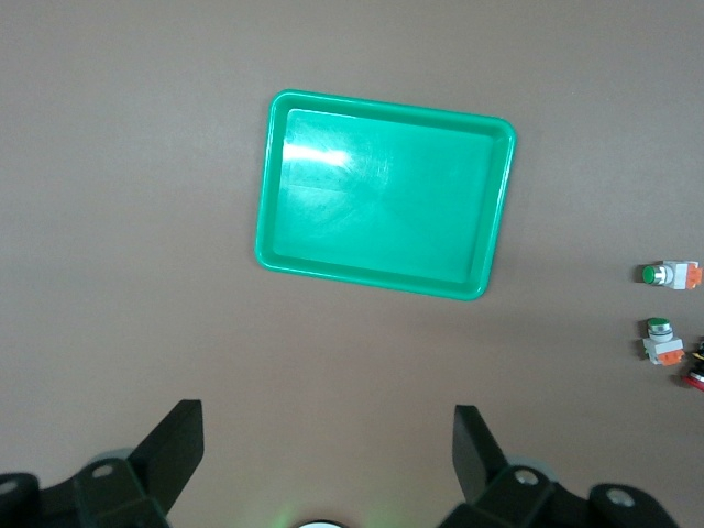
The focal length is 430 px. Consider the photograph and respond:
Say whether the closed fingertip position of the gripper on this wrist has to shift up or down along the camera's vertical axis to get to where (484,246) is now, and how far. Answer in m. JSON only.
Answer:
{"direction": "up", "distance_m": 0.093}

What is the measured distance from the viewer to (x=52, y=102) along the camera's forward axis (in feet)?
2.05

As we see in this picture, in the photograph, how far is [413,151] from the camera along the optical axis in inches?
23.75

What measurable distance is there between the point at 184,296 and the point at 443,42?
53.0 centimetres

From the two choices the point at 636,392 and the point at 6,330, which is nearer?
the point at 636,392

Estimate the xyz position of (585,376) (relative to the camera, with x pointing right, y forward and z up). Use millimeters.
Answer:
(351, 645, -165)

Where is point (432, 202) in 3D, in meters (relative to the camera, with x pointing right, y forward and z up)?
(0.111, 0.614, 0.095)

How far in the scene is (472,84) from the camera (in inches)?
22.94

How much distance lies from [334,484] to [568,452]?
0.38m

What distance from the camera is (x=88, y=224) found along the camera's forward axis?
0.65 meters

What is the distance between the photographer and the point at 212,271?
0.65 meters

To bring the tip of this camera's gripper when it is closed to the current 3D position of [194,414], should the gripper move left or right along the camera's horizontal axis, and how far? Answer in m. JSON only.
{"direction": "left", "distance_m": 0.044}

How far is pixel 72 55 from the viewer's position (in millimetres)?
610

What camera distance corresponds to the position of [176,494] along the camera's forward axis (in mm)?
128

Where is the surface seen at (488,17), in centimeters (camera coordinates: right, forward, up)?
(17.9, 56.7, 33.8)

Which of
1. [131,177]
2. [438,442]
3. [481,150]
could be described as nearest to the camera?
[481,150]

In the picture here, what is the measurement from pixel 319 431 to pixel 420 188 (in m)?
0.41

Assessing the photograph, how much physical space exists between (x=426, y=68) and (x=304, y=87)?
171 millimetres

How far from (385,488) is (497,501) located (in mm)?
680

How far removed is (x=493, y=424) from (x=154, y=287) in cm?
57.3

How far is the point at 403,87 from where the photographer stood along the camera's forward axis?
1.933 feet

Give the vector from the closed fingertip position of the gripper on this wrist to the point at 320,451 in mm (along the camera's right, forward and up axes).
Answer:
(-47, 531, -237)

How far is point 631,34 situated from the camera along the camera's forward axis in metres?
0.56

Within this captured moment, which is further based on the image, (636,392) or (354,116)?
(636,392)

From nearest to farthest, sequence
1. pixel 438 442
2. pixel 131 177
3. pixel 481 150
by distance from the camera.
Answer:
pixel 481 150 → pixel 131 177 → pixel 438 442

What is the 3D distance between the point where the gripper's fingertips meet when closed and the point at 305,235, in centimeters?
48.8
